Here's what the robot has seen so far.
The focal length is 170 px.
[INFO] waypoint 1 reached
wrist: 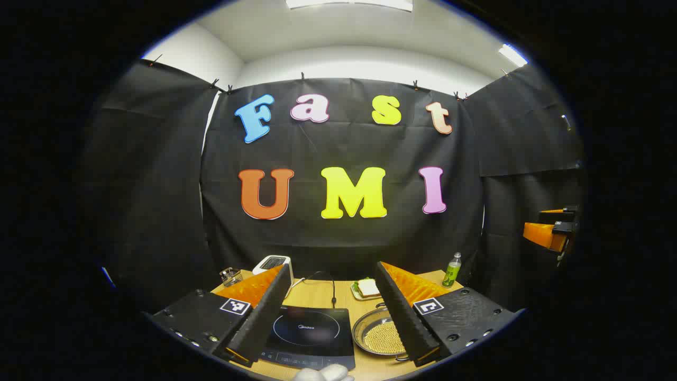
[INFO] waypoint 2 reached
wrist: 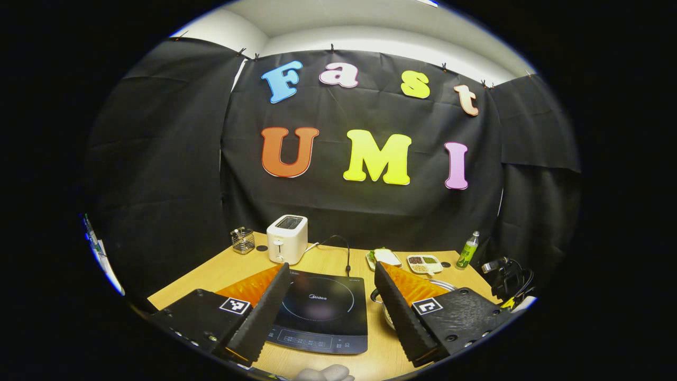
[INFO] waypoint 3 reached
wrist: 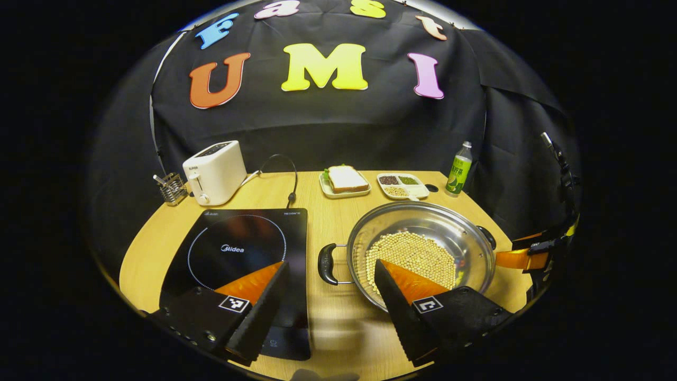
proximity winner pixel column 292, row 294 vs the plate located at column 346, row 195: pixel column 292, row 294
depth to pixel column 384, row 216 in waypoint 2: 35.3 in
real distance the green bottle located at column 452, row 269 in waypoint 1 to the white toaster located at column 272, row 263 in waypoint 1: 31.6 in
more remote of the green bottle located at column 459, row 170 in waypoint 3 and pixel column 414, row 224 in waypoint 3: the green bottle located at column 459, row 170 in waypoint 3
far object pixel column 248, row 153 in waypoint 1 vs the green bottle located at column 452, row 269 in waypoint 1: pixel column 248, row 153 in waypoint 1
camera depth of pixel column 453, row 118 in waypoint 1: 37.1 in
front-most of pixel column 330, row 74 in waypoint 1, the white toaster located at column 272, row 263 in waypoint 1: the white toaster located at column 272, row 263 in waypoint 1
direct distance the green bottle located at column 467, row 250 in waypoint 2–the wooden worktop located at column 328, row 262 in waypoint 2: 24.3 in
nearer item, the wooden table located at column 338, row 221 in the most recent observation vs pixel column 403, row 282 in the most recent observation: pixel column 403, row 282 in the most recent observation
